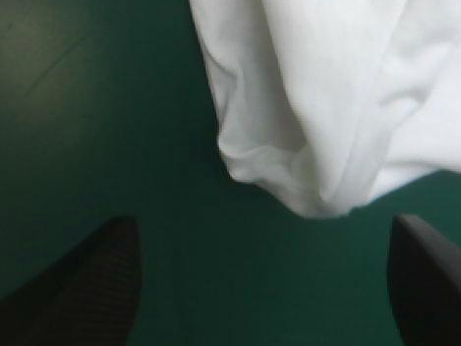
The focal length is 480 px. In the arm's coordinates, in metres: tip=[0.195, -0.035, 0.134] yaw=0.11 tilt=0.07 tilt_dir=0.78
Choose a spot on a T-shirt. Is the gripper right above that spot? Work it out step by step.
T-shirt: at (346, 58)
Spot straight below the gripper: (260, 173)
Offset right in the picture ≈ 0.023 m
Offset up in the picture ≈ 0.043 m
Picture right, in the arm's axes = (cos(yaw), sin(yaw)) = (cos(0.11), sin(0.11)) = (0.994, 0.110)
Picture up, in the arm's axes = (-sin(yaw), cos(yaw)) = (-0.110, 0.994)
Move = offset right × picture right + offset up × picture up = 0.023 × (0.994, 0.110) + 0.043 × (-0.110, 0.994) = (0.018, 0.045) m
Target = tip + move = (0.195, -0.035) + (0.018, 0.045) = (0.213, 0.010) m
Length of the move = √(0.018² + 0.045²) = 0.048 m
Lined up (within 0.02 m)? 0.048 ≥ 0.02, so no
